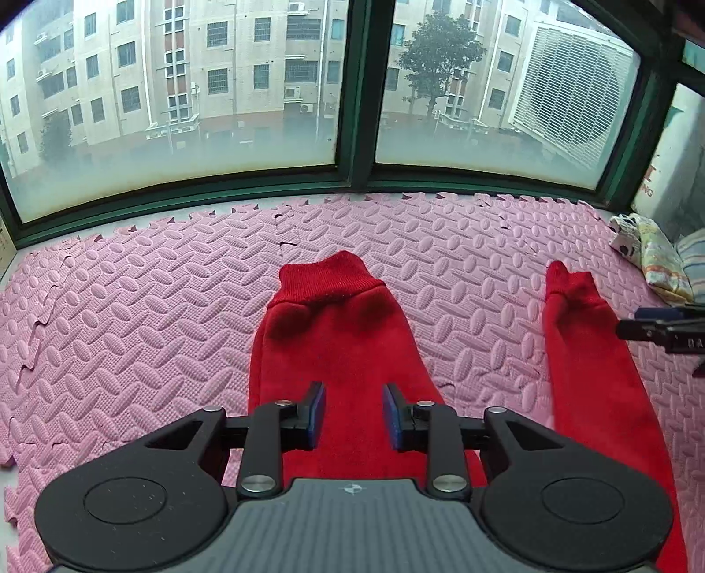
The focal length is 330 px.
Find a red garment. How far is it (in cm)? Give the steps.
Location: (334, 325)
Opposite edges: (250, 367), (424, 367)
Size in pixels = 424 − 250 = 174 px
Real size ≈ 11.8 cm
Distance = focal length × real size / size in pixels = 330 × 11.8 / 174 = 22.4 cm
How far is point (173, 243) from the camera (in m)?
0.31
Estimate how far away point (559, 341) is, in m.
0.24
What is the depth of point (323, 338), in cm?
23.4
